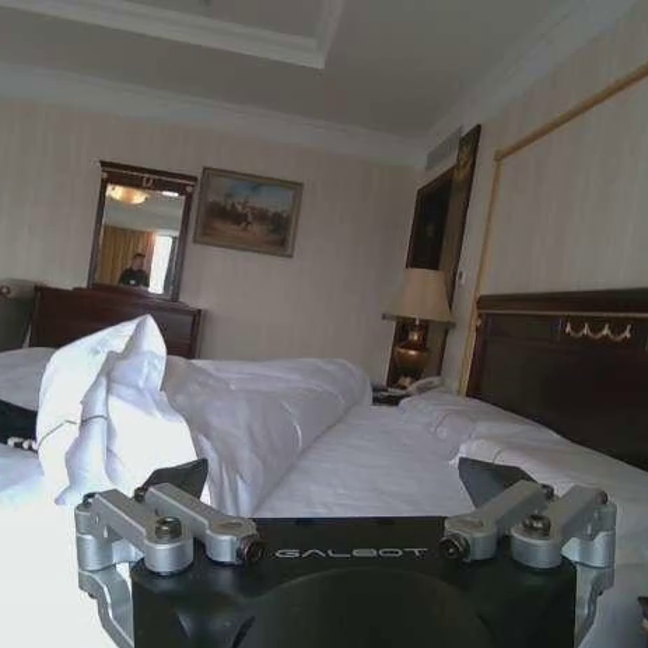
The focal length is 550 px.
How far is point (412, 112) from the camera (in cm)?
397.8
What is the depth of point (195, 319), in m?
4.00
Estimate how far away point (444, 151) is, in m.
4.06
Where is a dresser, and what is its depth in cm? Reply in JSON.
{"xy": [67, 314], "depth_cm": 390.6}
